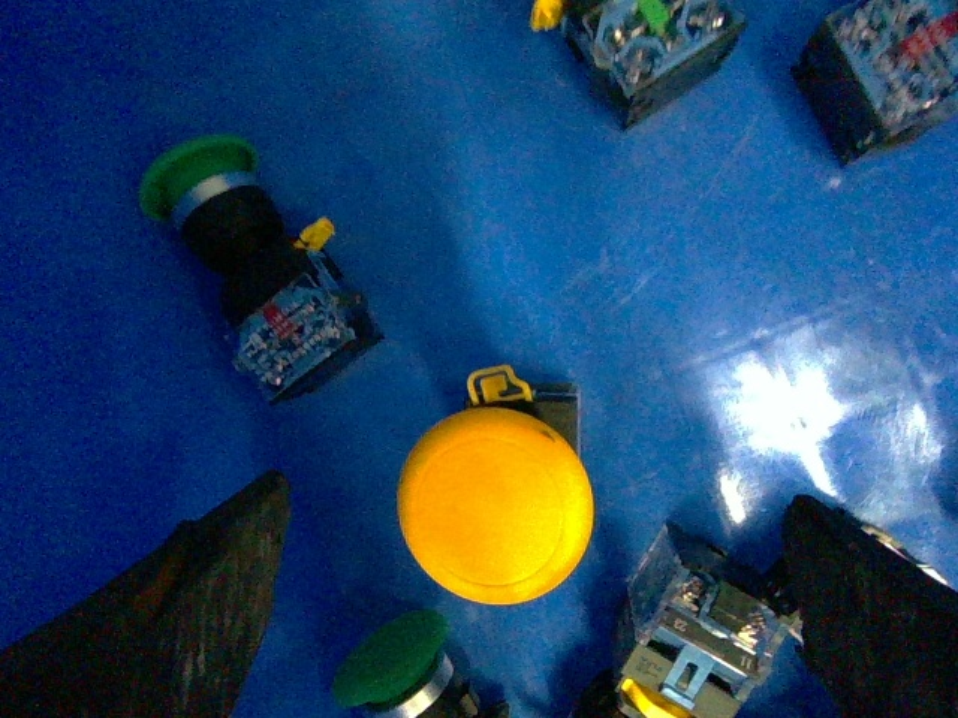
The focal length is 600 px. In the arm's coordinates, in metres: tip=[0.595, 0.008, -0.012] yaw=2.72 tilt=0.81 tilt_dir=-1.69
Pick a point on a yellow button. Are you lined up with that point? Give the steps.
Yellow button: at (496, 504)
Where the gripper would land if lowered straight down: (536, 494)
Offset right in the picture ≈ -0.008 m
Offset up in the picture ≈ -0.002 m
Picture right, in the arm's axes = (cos(yaw), sin(yaw)) = (cos(2.72), sin(2.72)) = (-0.912, 0.409)
Picture up, in the arm's axes = (-sin(yaw), cos(yaw)) = (-0.409, -0.912)
Move = offset right * picture right + offset up * picture up = -0.008 * (-0.912, 0.409) + (-0.002) * (-0.409, -0.912) = (0.008, -0.001) m
Goal = tip + move = (0.595, 0.008) + (0.008, -0.001) = (0.603, 0.007) m
Distance to move = sqrt(0.008^2 + (-0.001)^2) = 0.008 m
Lined up (within 0.02 m)? 0.008 < 0.02, so yes
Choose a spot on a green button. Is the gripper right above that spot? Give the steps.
Green button: at (392, 655)
Where the gripper would land if lowered straight down: (536, 494)
Offset right in the picture ≈ -0.055 m
Offset up in the picture ≈ -0.044 m
Picture right, in the arm's axes = (cos(yaw), sin(yaw)) = (cos(2.72), sin(2.72)) = (-0.912, 0.409)
Picture up, in the arm's axes = (-sin(yaw), cos(yaw)) = (-0.409, -0.912)
Move = offset right * picture right + offset up * picture up = -0.055 * (-0.912, 0.409) + (-0.044) * (-0.409, -0.912) = (0.068, 0.018) m
Goal = tip + move = (0.595, 0.008) + (0.068, 0.018) = (0.663, 0.026) m
Distance to move = sqrt(0.068^2 + 0.018^2) = 0.070 m
Lined up (within 0.02 m)? 0.070 >= 0.02, so no
